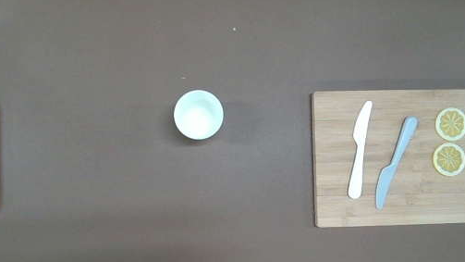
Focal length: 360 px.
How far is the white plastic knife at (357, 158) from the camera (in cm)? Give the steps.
Real span ≈ 16.8 cm
Opposite edges: (353, 198), (364, 103)
Span in pixels = sqrt((364 - 353)^2 + (198 - 103)^2) = 96 px
Depth = focal length * real span / span in pixels = 360 * 16.8 / 96 = 63.0 cm
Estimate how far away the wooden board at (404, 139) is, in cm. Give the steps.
Real span ≈ 23.8 cm
Opposite edges: (403, 90), (407, 224)
Span in pixels = sqrt((407 - 403)^2 + (224 - 90)^2) = 134 px
Depth = focal length * real span / span in pixels = 360 * 23.8 / 134 = 63.9 cm
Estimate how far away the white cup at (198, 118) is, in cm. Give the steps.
Real span ≈ 7.7 cm
Opposite edges: (198, 90), (198, 139)
Span in pixels = 139 - 90 = 49 px
Depth = focal length * real span / span in pixels = 360 * 7.7 / 49 = 56.6 cm
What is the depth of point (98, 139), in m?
0.630
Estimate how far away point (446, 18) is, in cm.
65.0
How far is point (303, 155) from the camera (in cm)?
63.8
